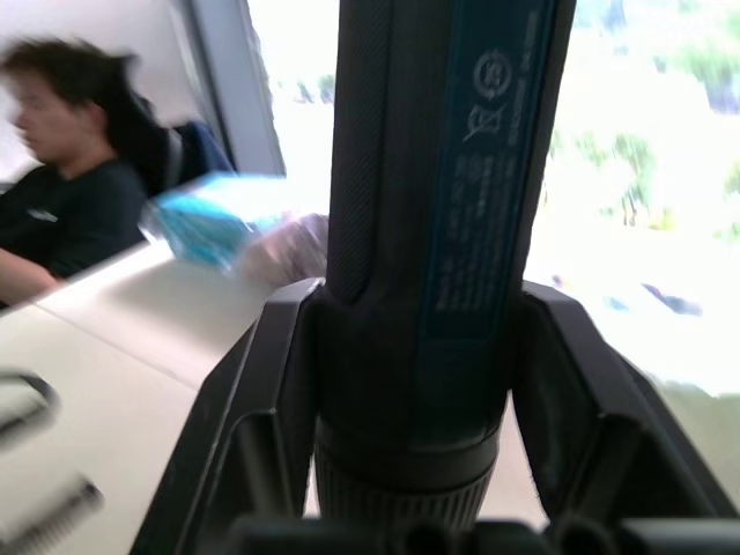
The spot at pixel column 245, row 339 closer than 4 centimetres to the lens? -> No
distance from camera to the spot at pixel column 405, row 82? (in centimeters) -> 6.1 centimetres
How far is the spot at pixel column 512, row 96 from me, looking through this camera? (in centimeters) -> 6.1 centimetres
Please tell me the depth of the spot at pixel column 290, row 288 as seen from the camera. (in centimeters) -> 8.5 centimetres
